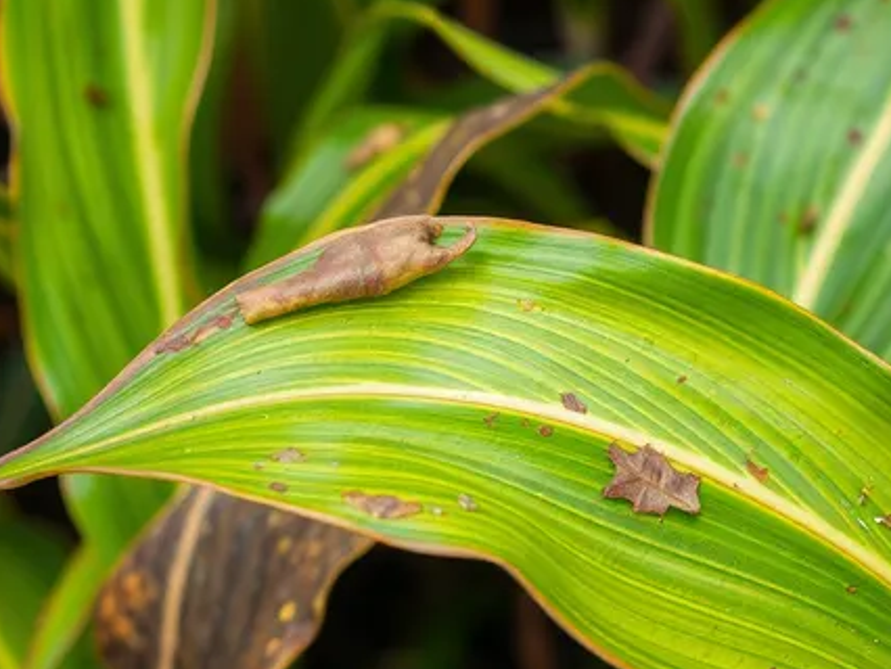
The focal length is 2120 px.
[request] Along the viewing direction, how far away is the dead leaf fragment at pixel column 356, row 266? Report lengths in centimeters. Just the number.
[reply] 33.5
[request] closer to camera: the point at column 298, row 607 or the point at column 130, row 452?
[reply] point at column 130, row 452
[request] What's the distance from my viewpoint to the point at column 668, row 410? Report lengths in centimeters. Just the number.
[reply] 33.9
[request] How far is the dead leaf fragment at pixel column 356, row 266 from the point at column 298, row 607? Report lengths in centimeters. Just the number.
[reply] 7.3
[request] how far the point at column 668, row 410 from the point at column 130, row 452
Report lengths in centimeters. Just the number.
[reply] 8.5
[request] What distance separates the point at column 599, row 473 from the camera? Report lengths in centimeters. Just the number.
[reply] 33.4
